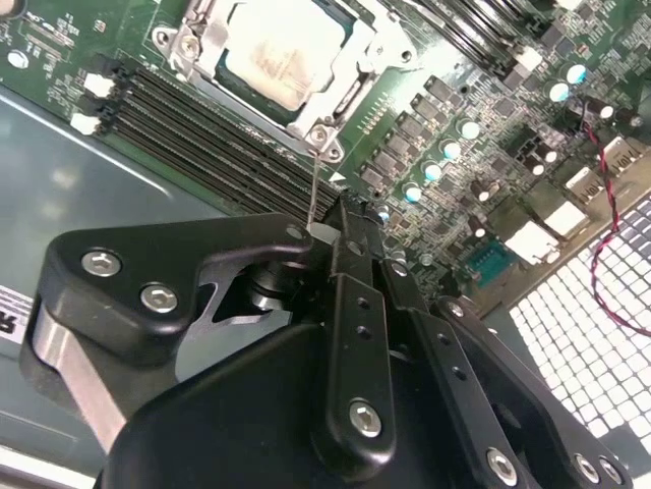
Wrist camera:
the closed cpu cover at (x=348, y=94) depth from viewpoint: 7.3 inches
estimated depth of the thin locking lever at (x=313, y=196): 8.4 inches
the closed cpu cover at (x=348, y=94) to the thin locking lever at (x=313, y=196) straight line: 2.1 inches
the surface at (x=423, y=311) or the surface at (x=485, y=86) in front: the surface at (x=423, y=311)
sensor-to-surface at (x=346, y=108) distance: 7.4 inches
